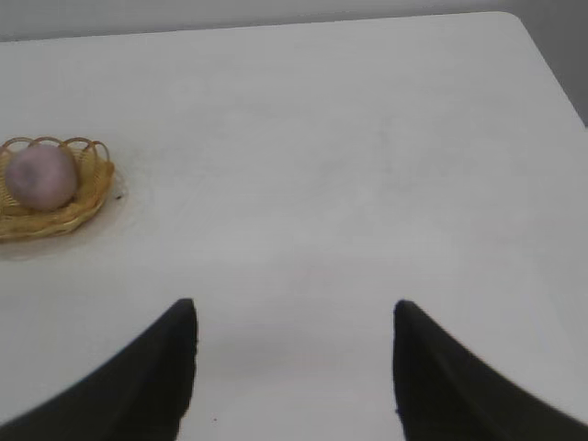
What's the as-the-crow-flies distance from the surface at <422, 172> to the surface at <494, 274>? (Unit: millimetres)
127
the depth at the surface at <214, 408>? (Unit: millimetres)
337
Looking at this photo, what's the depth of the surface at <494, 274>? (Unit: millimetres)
390
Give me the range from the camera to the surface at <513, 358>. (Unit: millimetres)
343
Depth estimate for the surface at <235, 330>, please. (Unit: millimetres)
374
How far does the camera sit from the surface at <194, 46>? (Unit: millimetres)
652
